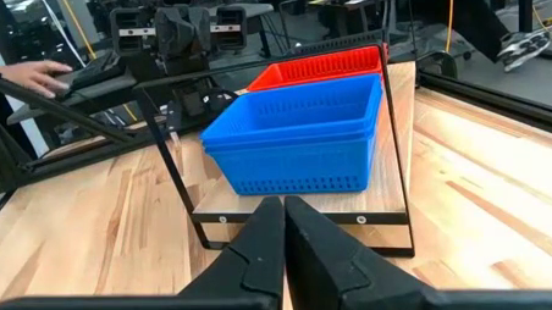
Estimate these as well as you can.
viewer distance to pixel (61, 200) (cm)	60
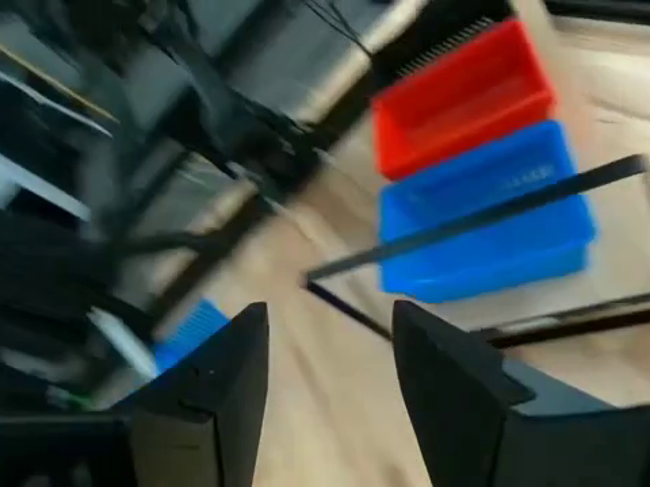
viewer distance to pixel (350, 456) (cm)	42
